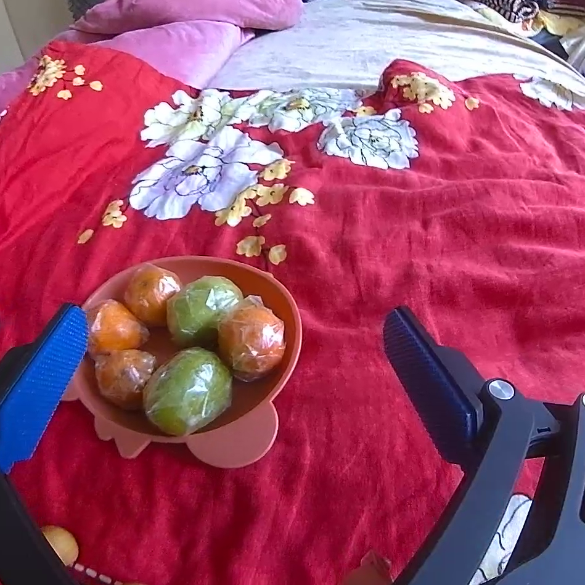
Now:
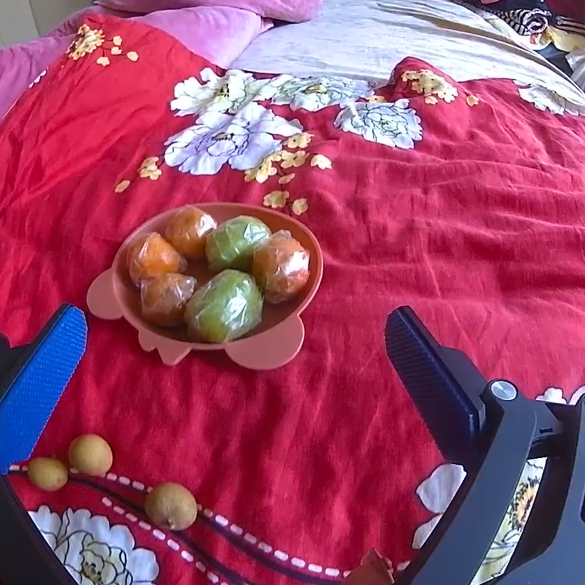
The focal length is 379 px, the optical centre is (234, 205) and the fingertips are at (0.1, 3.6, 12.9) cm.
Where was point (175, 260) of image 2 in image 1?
[134, 331]
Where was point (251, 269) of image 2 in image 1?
[216, 344]
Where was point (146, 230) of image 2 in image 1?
[106, 292]
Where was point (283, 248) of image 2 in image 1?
[251, 321]
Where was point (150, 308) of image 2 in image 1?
[106, 391]
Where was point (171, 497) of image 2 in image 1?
out of view
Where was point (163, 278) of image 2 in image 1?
[118, 357]
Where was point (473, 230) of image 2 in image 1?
[484, 271]
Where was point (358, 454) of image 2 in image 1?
[340, 562]
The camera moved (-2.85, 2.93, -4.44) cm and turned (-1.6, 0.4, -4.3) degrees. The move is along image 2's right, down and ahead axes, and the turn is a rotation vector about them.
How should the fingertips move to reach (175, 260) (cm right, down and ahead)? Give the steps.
Same point in image 1: (134, 331)
Lens distortion: too large to triangulate
Estimated depth: about 27.4 cm
Right of the camera = (x - centre x) * depth / focal length = (175 - 234) * 27.4 / 379 = -4.3 cm
Down from the camera = (y - centre y) * depth / focal length = (260 - 205) * 27.4 / 379 = 4.0 cm
From the fingertips = (right, down, depth) - fingertips = (-4.3, 4.0, 27.4) - (0.1, 3.6, 12.9) = (-4.4, 0.4, 14.5) cm
Would the fingertips close on that exact spot? no
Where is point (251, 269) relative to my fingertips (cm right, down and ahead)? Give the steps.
Same point in image 1: (216, 344)
Lens distortion: too large to triangulate
Estimated depth: about 25.1 cm
Right of the camera = (x - centre x) * depth / focal length = (251 - 234) * 25.1 / 379 = 1.1 cm
Down from the camera = (y - centre y) * depth / focal length = (269 - 205) * 25.1 / 379 = 4.2 cm
From the fingertips = (right, down, depth) - fingertips = (1.1, 4.2, 25.1) - (0.1, 3.6, 12.9) = (1.0, 0.6, 12.2) cm
Would the fingertips close on that exact spot? no
